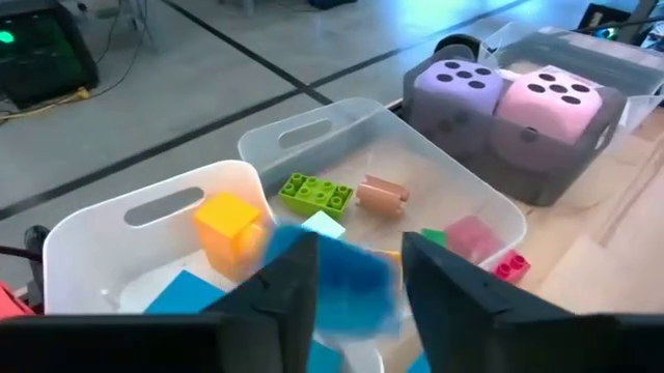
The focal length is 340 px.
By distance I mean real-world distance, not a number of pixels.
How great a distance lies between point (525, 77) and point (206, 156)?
1.63 m

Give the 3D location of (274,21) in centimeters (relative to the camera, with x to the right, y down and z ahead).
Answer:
(-55.7, -157.5, 311.8)

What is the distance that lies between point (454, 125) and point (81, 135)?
2185 millimetres

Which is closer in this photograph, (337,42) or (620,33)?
(620,33)

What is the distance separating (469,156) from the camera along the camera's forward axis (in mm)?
358

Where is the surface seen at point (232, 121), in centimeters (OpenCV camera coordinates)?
(-59.1, -39.8, 196.0)

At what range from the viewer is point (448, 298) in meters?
0.07

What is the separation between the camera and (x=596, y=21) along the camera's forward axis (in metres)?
1.92

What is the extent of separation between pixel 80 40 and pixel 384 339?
2.75 m

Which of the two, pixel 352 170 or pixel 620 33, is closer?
pixel 352 170

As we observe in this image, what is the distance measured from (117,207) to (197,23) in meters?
3.48

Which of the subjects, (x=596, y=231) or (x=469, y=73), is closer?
(x=596, y=231)

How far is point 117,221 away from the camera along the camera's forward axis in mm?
240

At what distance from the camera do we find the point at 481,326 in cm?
6.1

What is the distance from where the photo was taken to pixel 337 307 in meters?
0.13

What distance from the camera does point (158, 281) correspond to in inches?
10.82

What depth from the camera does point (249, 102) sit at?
83.12 inches

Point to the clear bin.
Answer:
(472, 192)
